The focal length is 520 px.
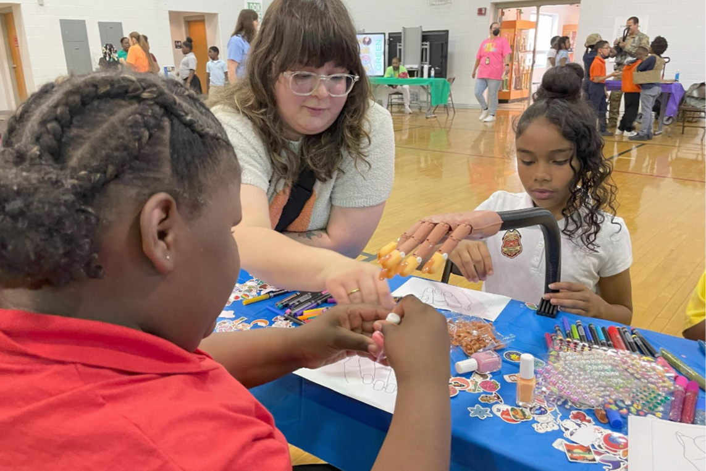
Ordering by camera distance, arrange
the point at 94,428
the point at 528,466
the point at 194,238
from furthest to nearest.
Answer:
1. the point at 528,466
2. the point at 194,238
3. the point at 94,428

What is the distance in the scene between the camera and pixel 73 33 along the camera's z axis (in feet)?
30.7

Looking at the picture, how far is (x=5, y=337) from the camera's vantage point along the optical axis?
477 millimetres

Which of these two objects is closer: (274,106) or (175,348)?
(175,348)

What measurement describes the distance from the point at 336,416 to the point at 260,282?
1.72ft

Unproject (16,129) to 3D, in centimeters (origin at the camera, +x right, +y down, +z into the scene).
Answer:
(-33, -10, 51)

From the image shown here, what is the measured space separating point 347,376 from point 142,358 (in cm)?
51

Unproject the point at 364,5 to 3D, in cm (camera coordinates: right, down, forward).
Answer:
(24, -500, 1134)

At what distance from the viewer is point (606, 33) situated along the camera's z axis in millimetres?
8555

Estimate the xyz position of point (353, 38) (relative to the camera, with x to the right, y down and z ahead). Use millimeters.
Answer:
(1, -473, 1253)

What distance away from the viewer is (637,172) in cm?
511

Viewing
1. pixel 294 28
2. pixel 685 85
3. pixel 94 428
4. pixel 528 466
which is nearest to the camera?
pixel 94 428

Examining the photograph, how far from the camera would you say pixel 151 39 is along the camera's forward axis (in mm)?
10352

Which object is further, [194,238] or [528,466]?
[528,466]

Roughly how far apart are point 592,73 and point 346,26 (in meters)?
7.27

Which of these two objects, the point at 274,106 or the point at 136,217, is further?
the point at 274,106

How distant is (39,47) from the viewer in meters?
9.04

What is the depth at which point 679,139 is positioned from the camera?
22.7 ft

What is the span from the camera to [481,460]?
803 millimetres

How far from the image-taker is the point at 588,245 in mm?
1455

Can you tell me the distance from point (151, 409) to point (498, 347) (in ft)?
2.46

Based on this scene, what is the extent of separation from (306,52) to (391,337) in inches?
29.0

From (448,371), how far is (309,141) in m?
0.84
